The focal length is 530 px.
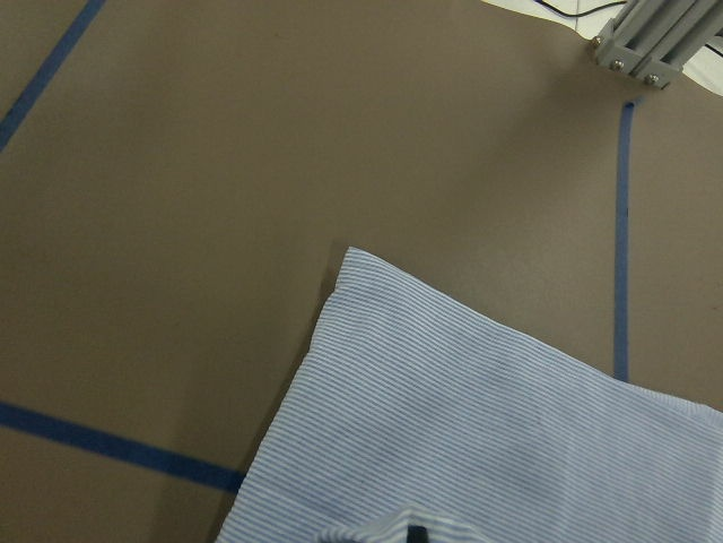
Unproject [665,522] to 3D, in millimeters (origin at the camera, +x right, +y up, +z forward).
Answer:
(166, -135, 286)

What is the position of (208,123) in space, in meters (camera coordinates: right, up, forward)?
(-0.098, 0.096, 0.336)

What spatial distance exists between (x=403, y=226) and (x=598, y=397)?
155 mm

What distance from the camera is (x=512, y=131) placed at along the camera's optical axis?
1.276 feet

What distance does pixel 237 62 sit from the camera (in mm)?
360

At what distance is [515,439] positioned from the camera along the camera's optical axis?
28.8 cm

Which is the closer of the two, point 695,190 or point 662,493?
point 662,493

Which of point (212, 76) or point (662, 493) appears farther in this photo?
point (212, 76)

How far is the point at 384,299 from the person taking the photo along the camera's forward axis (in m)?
0.31

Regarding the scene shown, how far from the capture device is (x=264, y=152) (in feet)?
1.10

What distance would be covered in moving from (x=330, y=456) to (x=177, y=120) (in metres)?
0.22

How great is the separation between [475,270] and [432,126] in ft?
0.37

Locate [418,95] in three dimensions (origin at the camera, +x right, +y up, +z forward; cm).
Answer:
(4.1, 13.1, 38.4)

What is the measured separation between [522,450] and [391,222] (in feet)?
0.51

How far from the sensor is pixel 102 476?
0.24 metres

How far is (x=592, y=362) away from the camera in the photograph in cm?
32.3

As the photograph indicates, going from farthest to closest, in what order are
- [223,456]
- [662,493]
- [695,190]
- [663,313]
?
[695,190] → [663,313] → [662,493] → [223,456]

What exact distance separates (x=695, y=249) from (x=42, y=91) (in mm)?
452

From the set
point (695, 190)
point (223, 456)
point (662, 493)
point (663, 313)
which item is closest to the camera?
point (223, 456)

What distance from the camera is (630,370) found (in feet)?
1.08

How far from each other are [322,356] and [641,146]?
30.9 cm

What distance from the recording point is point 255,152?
1.098 feet
